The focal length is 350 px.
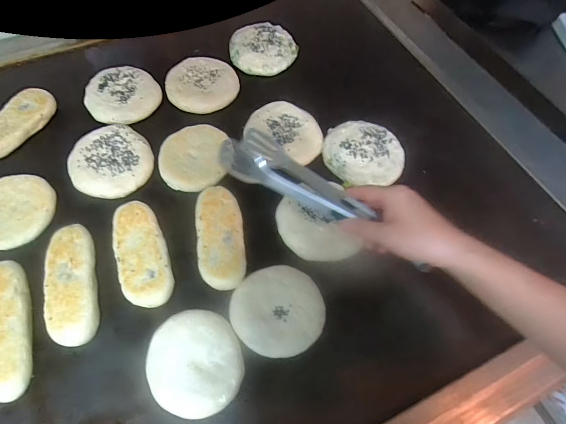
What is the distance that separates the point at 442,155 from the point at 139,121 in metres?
0.497

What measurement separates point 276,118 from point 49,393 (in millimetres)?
488

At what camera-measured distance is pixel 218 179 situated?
1.701 feet

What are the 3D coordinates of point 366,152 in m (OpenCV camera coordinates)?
(0.129, -0.094, 0.568)

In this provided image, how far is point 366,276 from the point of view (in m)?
0.477

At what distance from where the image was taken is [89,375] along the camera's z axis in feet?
1.288

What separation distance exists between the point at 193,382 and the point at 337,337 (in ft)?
0.593

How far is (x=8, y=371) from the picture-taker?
0.355m

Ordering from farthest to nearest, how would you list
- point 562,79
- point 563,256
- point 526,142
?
point 562,79 → point 526,142 → point 563,256

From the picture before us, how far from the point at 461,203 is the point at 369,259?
210 mm

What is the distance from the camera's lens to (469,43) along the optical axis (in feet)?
3.525

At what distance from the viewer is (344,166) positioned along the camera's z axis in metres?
0.554

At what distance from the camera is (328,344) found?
441 mm

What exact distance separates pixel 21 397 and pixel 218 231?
0.295 m

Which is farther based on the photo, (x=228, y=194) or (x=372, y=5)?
(x=372, y=5)

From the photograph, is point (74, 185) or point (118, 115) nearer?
point (74, 185)

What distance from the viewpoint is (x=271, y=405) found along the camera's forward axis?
40.7 cm

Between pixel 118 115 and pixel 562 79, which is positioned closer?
pixel 118 115

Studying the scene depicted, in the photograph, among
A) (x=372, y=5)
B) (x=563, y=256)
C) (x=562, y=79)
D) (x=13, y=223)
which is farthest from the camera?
(x=562, y=79)

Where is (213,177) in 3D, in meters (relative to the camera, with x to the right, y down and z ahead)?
(-0.106, -0.052, 0.520)

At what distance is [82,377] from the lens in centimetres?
39.1

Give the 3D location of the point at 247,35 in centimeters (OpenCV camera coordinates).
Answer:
(-7.1, -33.9, 67.1)

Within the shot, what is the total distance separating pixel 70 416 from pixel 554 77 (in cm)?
136.1
